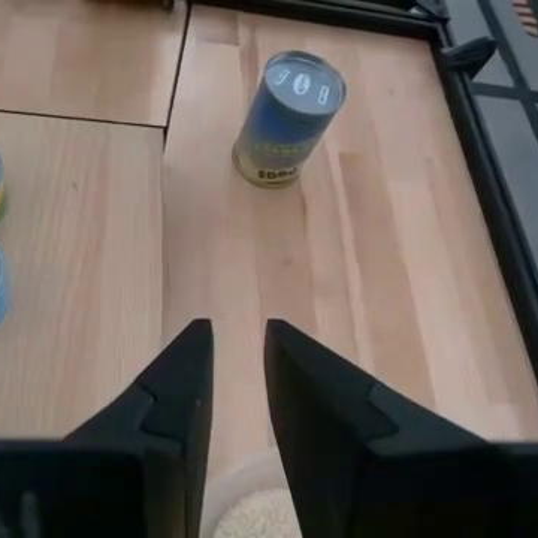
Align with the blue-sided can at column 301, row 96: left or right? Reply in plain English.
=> Relative to my fingers, the blue-sided can at column 301, row 96 is on my right.
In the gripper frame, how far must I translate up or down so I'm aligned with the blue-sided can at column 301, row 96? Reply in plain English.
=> In the gripper's frame, the blue-sided can at column 301, row 96 sits relative to its pointing line, up or down, at 0.048 metres up.
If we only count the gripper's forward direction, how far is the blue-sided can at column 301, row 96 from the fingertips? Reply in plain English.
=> Looking down the gripper's axis, the fingertips are behind the blue-sided can at column 301, row 96 by 0.299 metres.
